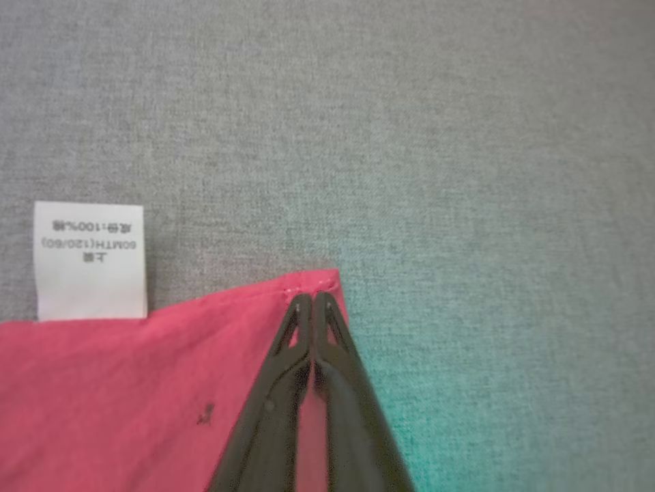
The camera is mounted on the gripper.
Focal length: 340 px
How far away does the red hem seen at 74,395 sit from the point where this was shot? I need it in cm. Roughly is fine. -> The range from the camera to the red hem seen at 74,395 is 10 cm.
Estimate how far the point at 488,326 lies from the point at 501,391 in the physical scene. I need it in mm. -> The actual distance between the point at 501,391 and the point at 488,326 is close to 23 mm.
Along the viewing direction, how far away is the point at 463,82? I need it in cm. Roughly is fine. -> From the lens, the point at 463,82 is about 16 cm away.
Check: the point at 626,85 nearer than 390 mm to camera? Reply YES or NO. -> YES
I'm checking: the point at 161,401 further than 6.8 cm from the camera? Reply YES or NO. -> YES
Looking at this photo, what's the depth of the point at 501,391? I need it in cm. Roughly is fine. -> The range from the camera to the point at 501,391 is 13 cm.
